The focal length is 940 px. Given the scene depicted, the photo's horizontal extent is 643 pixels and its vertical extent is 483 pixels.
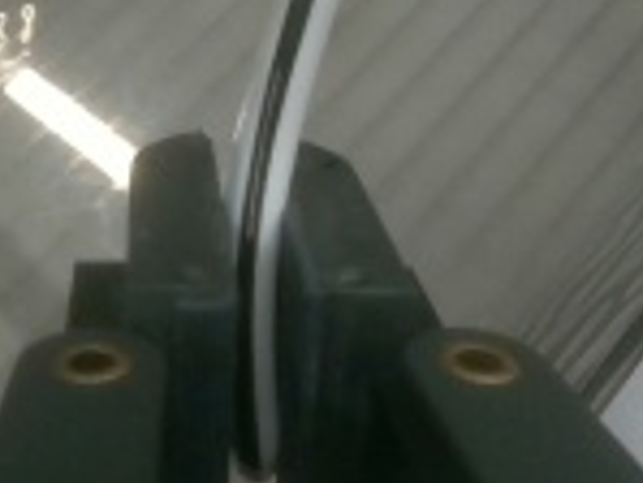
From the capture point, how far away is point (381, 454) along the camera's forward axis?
3.17 inches

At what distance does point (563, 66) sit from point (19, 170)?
0.12 m

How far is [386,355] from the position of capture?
80 mm

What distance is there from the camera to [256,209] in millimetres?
91

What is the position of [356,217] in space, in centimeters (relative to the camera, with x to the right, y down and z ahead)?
(0.3, -0.2, 9.0)

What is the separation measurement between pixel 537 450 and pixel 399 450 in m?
0.01

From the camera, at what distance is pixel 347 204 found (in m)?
0.09

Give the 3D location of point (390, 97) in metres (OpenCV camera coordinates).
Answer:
(0.014, -0.031, 0.206)

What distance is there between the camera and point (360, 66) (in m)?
0.21

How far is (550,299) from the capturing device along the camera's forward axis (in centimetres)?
19.5

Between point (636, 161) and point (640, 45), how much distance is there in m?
0.03

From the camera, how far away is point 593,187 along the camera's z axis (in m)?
0.20

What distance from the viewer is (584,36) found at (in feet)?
0.71

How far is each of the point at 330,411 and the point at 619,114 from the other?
0.15 m

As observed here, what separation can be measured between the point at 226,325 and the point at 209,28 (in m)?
0.14

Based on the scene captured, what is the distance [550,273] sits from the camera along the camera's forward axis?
197mm

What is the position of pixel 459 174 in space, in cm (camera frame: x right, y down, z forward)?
(2.8, -1.4, 20.3)
